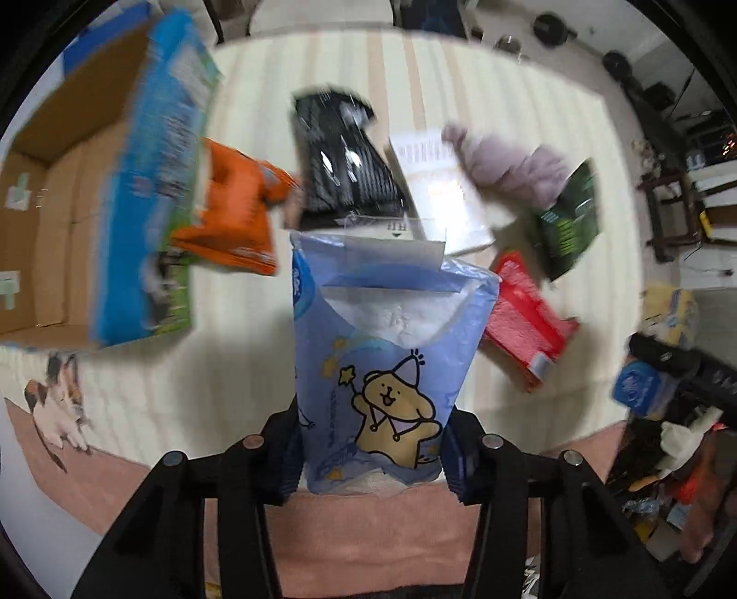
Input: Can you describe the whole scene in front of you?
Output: I'm looking down at a table with a striped cover, where orange, black, red and dark green packets lie near a white rectangular item and a soft-looking purple item. My gripper is at a blue pack with a cartoon animal on it, and an open cardboard box stands on the left. Some blurry clutter is visible on the floor to the right.
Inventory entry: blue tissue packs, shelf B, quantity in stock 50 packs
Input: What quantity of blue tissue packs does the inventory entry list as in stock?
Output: The entry lists 50 packs in stock.
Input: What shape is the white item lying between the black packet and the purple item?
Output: It is a flat rectangle.
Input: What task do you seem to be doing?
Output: I seem to be picking up items from the table, possibly to put them in the open box.
Input: Check which of the striped table @ 530,110 and the green snack bag @ 569,220 is farther from the camera.
Output: striped table
